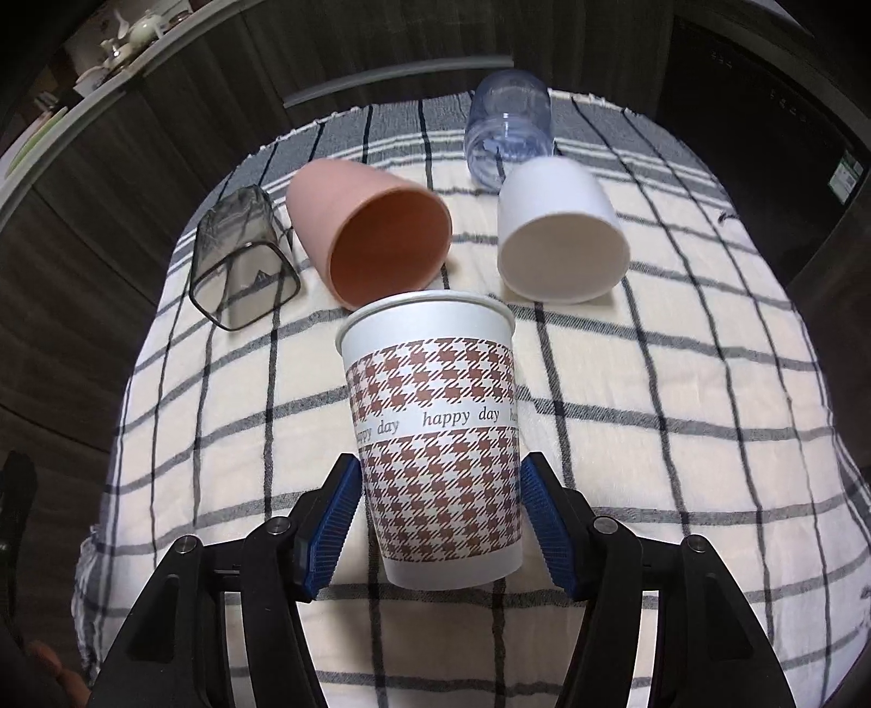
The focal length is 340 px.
Q: What's the actual width across the houndstooth paper cup at 436,436?
A: 5.4 cm
Q: Camera-to-houndstooth paper cup at 436,436 range?
A: 9.6 cm
Q: How much distance separates the camera from the white cup at 561,240?
A: 13.7 cm
